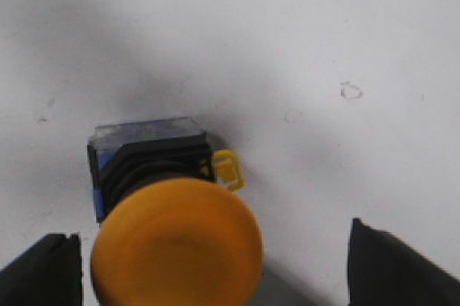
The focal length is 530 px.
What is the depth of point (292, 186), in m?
0.203
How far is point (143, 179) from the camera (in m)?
0.139
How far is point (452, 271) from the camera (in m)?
0.233
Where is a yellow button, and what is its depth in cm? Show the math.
Pixel: (177, 256)
Edges: (92, 260), (262, 260)
Size in the image = 262 - 92 = 170 px
Physical size ≈ 3.8 cm
Distance = focal length * physical size / size in the image = 530 * 3.8 / 170 = 11.8 cm
